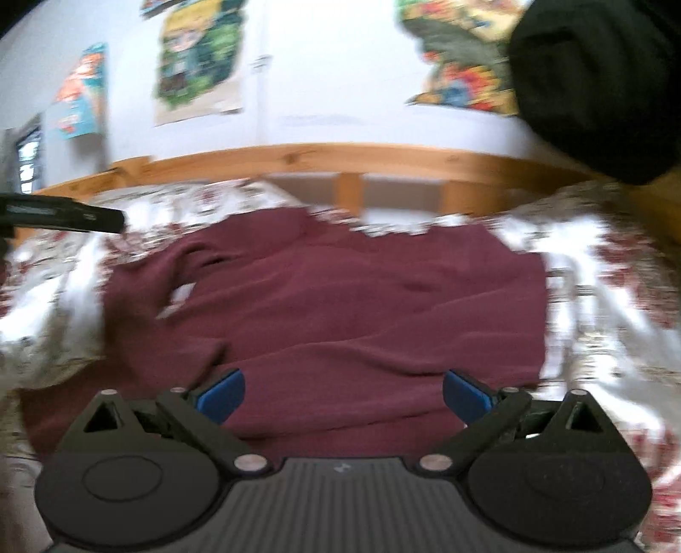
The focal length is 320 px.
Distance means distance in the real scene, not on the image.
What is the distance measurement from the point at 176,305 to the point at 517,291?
0.395m

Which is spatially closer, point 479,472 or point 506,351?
point 479,472

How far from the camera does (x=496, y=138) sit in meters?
0.502

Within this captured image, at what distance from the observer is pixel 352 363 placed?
0.897 ft

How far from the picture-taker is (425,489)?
4.8cm

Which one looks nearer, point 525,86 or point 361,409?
point 361,409

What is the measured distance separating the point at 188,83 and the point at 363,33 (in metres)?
0.408

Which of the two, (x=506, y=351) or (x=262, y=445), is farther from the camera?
(x=506, y=351)

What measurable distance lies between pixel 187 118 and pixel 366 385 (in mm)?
702

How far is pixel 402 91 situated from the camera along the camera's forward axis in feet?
1.656

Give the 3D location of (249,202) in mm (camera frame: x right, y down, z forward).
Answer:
(-168, -167, 527)

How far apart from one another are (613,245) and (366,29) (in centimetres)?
57.4

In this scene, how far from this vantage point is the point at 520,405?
76 mm

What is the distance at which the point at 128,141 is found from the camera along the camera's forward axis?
0.627 m

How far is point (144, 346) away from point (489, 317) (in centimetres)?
34.8

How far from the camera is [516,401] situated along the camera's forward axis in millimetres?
78

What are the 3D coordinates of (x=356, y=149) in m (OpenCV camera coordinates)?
(0.021, -0.254, 0.506)

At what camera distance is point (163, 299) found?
1.180ft

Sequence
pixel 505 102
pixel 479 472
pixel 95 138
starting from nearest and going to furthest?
pixel 479 472, pixel 505 102, pixel 95 138

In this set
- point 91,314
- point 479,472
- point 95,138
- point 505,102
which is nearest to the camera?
point 479,472

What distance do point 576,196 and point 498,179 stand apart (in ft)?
0.492

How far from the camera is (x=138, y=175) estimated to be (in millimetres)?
584

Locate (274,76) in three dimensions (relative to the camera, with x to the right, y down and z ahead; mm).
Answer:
(-144, -454, 527)
